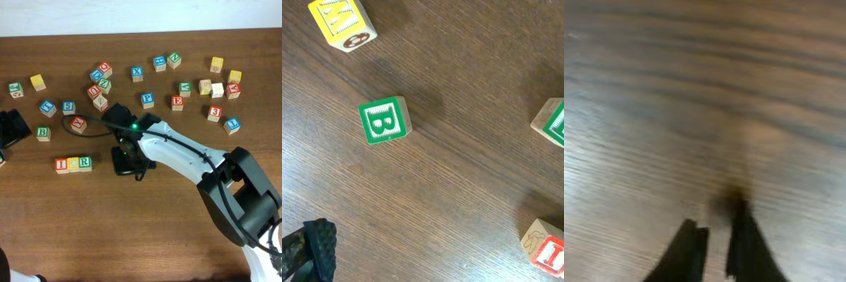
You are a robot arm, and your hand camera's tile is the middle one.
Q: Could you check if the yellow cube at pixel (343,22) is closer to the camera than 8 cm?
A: No.
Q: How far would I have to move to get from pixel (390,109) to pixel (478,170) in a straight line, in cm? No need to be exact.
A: 9 cm.
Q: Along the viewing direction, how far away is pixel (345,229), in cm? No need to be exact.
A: 25 cm.
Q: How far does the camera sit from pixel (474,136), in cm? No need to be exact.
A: 22 cm.
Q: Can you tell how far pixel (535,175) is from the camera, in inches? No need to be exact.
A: 9 in.
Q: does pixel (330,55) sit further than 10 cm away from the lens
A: Yes.
